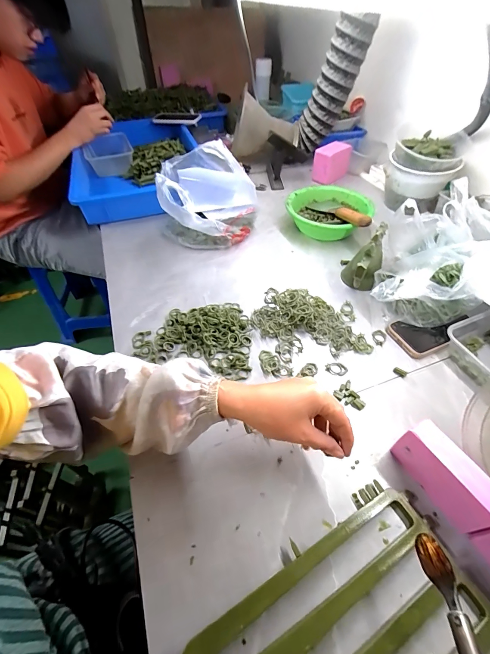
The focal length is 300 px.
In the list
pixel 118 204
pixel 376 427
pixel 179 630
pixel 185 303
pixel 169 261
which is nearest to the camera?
pixel 179 630

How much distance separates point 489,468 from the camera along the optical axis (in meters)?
0.35

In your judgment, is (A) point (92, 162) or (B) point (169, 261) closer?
(B) point (169, 261)

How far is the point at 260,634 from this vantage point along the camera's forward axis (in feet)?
0.93

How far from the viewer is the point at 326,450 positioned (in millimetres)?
330

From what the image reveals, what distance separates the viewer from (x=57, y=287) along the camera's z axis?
1462 millimetres

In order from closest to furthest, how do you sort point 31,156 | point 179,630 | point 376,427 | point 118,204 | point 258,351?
point 179,630 → point 376,427 → point 258,351 → point 118,204 → point 31,156

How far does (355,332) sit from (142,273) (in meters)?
0.46

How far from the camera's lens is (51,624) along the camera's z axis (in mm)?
320

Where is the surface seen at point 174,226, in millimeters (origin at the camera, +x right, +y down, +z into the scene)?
(-168, -237, 705)

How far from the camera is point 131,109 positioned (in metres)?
1.19

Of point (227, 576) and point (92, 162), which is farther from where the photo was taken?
point (92, 162)

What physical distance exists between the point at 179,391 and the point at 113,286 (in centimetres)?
40.7

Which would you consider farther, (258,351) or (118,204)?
(118,204)

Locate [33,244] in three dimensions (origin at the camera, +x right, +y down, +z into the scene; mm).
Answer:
(-702, -272, 989)

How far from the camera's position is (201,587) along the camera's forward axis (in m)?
0.30

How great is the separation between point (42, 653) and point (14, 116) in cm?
127.1

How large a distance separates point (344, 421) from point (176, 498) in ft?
0.73

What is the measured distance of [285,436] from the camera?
31.1 centimetres

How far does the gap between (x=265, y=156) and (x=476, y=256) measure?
0.71m

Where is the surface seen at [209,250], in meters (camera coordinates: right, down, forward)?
(-0.084, -0.178, 0.694)

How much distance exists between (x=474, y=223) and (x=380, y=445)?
1.434 ft

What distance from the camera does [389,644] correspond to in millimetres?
266
